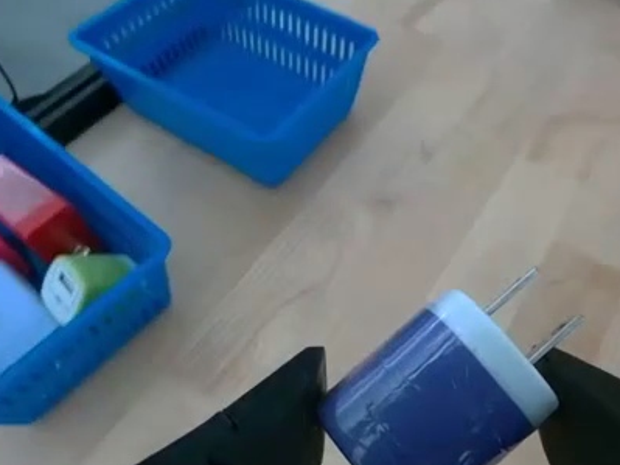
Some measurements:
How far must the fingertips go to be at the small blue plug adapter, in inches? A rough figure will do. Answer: ~1 inch
